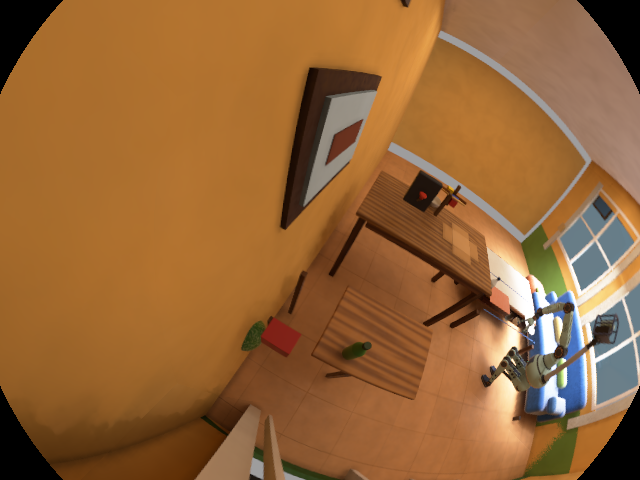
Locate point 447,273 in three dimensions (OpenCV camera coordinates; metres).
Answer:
(0.804, 0.211, 1.160)

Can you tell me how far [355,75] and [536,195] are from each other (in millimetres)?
5665

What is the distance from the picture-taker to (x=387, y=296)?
1.798 meters

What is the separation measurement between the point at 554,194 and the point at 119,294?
640.4cm

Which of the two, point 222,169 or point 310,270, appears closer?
point 222,169

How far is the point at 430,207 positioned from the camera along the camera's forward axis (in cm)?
146.3

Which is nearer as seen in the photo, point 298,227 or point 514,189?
point 298,227

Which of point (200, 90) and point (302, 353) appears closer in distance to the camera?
point (200, 90)

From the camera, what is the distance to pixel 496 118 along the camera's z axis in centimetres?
271.2

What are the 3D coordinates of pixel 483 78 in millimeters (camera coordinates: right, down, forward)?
(3155, -3117, 2346)

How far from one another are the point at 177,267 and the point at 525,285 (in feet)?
10.964

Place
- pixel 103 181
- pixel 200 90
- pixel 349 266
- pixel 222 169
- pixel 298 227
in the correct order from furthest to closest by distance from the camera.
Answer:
pixel 349 266 → pixel 298 227 → pixel 222 169 → pixel 200 90 → pixel 103 181

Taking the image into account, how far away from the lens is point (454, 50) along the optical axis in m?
2.275

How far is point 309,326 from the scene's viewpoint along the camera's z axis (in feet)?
4.872

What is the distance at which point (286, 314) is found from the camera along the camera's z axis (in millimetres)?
1502

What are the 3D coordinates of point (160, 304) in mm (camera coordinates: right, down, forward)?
(-253, 103, 259)

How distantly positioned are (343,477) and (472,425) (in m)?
1.315

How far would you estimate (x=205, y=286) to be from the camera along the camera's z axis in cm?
37.8

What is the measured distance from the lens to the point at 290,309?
56.62 inches

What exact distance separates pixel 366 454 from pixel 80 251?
1.791m

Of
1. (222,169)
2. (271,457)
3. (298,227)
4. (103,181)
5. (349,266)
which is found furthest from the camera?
(349,266)

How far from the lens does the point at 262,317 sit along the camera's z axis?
107.2 centimetres

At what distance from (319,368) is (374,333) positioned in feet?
2.195
